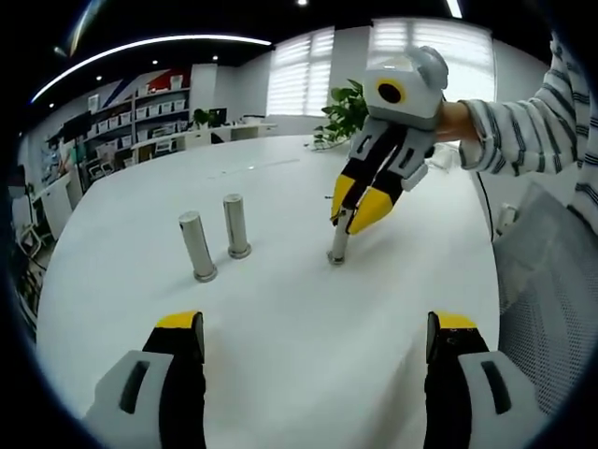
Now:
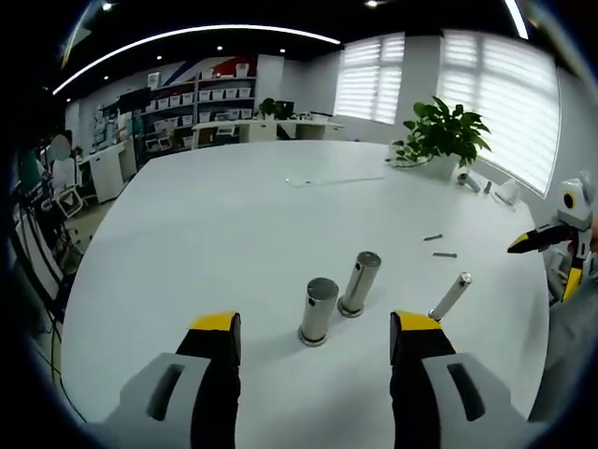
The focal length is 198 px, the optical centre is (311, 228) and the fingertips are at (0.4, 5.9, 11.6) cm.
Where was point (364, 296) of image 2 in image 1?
[245, 234]
